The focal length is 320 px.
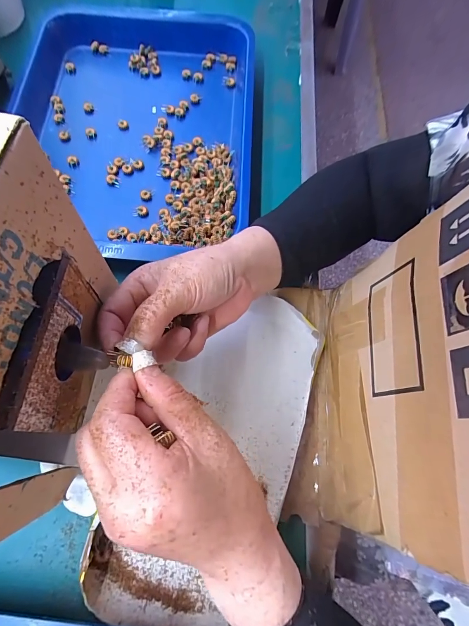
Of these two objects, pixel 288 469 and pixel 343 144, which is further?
pixel 343 144

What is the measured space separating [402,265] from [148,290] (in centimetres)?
18.8

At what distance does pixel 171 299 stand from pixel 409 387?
0.540 feet

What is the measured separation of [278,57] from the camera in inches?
19.20

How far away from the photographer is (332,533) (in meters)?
0.271

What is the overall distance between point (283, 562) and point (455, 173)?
0.280 meters

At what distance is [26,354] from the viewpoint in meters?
0.137

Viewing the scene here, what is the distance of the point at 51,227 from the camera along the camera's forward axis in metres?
0.154

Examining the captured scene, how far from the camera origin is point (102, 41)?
18.02 inches

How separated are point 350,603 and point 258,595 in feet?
0.936

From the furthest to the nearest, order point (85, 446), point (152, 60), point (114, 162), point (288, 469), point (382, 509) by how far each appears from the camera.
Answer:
1. point (152, 60)
2. point (114, 162)
3. point (288, 469)
4. point (382, 509)
5. point (85, 446)

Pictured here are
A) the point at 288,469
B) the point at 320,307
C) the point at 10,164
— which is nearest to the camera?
the point at 10,164

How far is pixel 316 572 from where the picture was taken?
26.7 cm

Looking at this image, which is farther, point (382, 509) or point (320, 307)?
point (320, 307)

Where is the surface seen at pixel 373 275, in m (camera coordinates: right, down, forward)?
(0.115, -0.030, 0.284)

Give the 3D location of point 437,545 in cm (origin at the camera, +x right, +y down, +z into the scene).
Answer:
(10.6, 12.4, 17.8)

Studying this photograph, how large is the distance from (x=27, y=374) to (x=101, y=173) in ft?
1.082

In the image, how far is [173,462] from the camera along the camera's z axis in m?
0.143

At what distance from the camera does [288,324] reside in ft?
1.101

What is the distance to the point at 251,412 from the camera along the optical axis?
30.4 cm

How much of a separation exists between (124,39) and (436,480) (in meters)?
0.624

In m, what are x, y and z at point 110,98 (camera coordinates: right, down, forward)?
(-0.171, -0.291, 0.431)

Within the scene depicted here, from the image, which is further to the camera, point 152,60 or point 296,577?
point 152,60
